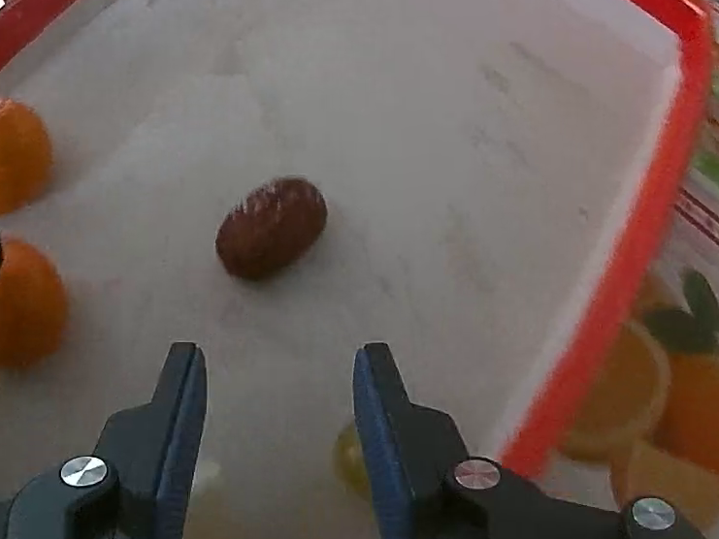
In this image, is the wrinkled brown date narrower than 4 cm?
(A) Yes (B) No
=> A
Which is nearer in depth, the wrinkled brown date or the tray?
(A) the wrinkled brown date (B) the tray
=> A
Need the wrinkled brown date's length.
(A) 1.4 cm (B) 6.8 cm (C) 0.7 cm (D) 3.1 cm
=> D
